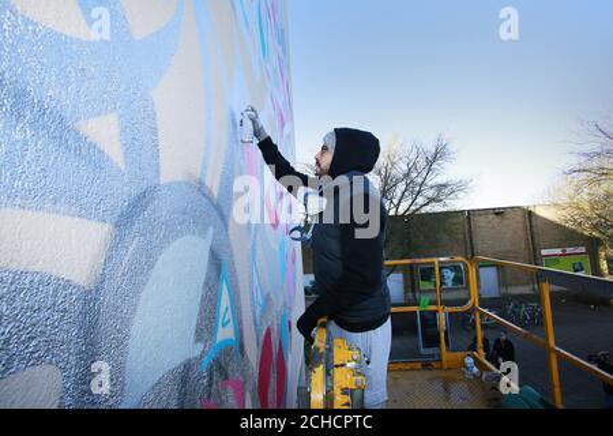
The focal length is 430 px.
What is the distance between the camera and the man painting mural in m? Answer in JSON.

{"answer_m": 2.05}

